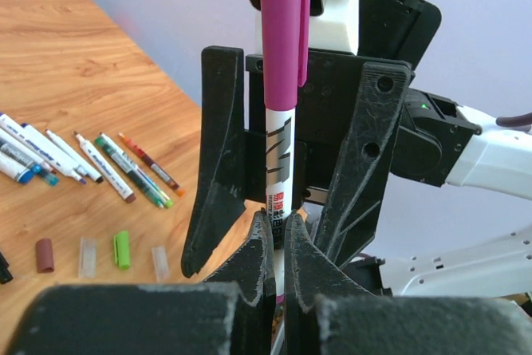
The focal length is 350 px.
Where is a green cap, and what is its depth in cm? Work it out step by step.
Position in the image: (122, 241)
Edges: (120, 231), (123, 269)
Span in pixels = sqrt((123 - 120)^2 + (269 - 231)^2) = 38 px
Real span: about 4.2 cm
Distance = focal length * real span / span in pixels = 350 * 4.2 / 38 = 38.7 cm
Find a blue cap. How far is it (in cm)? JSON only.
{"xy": [25, 177], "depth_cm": 33.8}
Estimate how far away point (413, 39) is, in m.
0.241
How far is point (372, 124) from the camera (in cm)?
16.5
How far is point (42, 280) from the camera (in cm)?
30.2
